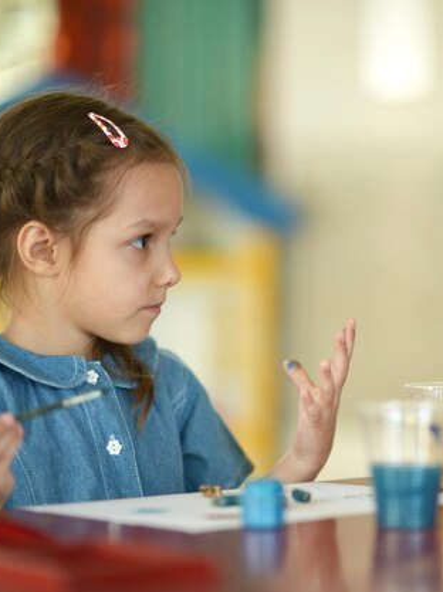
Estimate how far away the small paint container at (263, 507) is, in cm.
158.0
